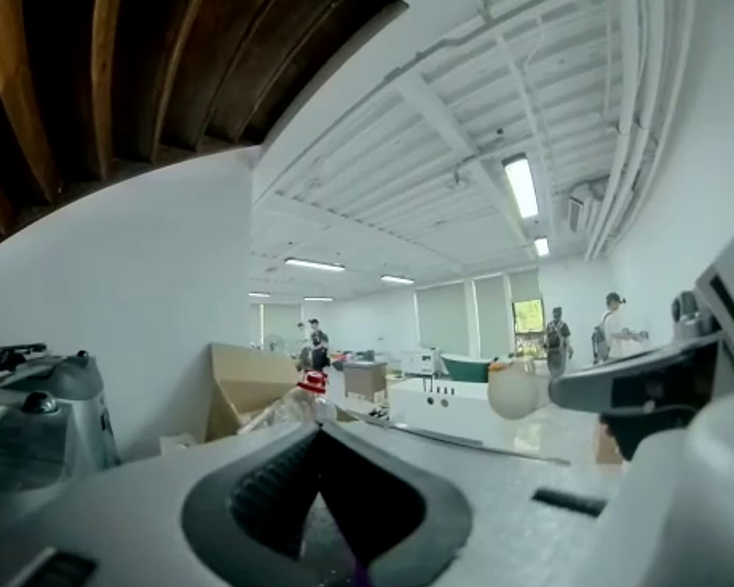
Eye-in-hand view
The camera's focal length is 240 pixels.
Question: camera distance: the point at 149,219 less than the point at 396,326? Write 1 for yes and 0 for no.
Answer: 1

Question: For this image, is the camera closer to the point at 216,174 or not, when compared with the point at 450,399? Write 1 for yes and 0 for no.
Answer: 1

Question: What is the distance between the camera and the point at 489,429?
Answer: around 2.50 metres

